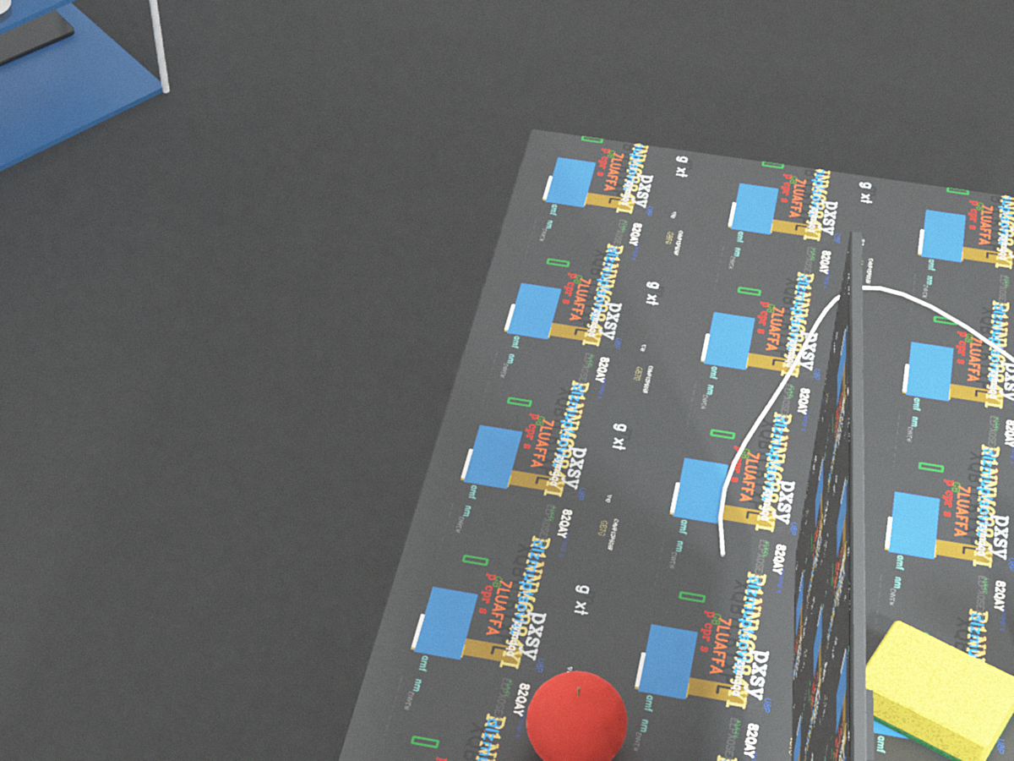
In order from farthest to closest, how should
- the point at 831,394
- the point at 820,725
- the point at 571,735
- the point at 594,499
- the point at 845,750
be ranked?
the point at 594,499
the point at 571,735
the point at 831,394
the point at 820,725
the point at 845,750

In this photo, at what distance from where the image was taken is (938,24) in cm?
338.9

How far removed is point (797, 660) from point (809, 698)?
13.2 cm

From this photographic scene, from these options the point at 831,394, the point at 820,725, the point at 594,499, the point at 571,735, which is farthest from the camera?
the point at 594,499

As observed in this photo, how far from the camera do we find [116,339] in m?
2.90

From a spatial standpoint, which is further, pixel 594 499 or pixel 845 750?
pixel 594 499

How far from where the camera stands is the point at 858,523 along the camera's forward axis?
1284 millimetres

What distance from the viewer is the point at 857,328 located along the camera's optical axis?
4.582ft

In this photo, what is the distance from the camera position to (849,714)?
1202mm

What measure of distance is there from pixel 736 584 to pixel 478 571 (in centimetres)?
22.0

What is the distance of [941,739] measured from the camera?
5.507 feet

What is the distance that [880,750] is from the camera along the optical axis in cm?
169.6

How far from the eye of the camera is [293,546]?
2.66 meters

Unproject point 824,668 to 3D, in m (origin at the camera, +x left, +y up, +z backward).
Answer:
(-0.206, -0.187, -1.380)

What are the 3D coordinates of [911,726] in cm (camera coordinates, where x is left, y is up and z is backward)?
(-32.2, -27.5, -169.1)

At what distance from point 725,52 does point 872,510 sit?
1.60 m

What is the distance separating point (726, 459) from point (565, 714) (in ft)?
1.18

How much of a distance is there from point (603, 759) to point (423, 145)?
167.8 centimetres

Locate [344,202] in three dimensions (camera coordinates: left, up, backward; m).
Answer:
(0.237, 0.259, -3.095)

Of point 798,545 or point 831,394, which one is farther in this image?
point 798,545

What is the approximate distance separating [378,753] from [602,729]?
0.610ft

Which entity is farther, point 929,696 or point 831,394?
point 929,696

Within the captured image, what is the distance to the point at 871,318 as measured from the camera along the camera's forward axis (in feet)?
6.64
